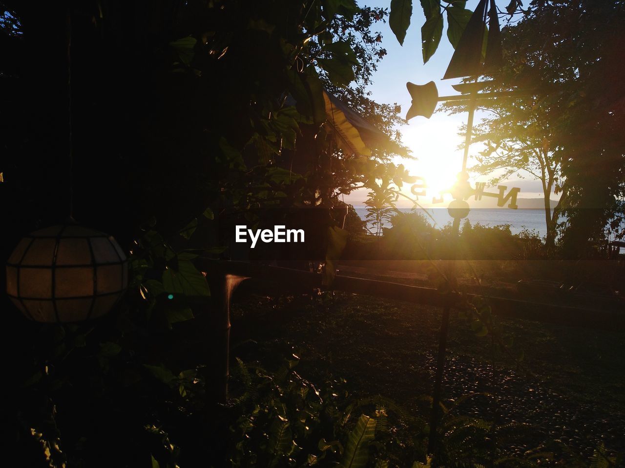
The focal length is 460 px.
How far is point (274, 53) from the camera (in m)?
1.136
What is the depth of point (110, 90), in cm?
115.1
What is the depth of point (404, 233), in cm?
118.5
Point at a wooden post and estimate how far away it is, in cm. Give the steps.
Position in the image: (218, 336)
Endpoints: (211, 405), (222, 273)
Span in the image = sqrt((222 - 211)**2 + (405 - 273)**2) = 132 px
Real span ~ 53.4 cm
Distance from the camera = focal length * real span / span in the image = 460 * 53.4 / 132 = 186.1 cm
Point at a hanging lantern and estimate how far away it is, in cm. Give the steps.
Position in the image: (66, 273)
Endpoints: (8, 279), (127, 268)
Span in the image = sqrt((127 - 8)**2 + (279 - 268)**2) = 120 px
Real span ~ 25.3 cm
Distance from the camera = focal length * real span / span in the image = 460 * 25.3 / 120 = 97.0 cm
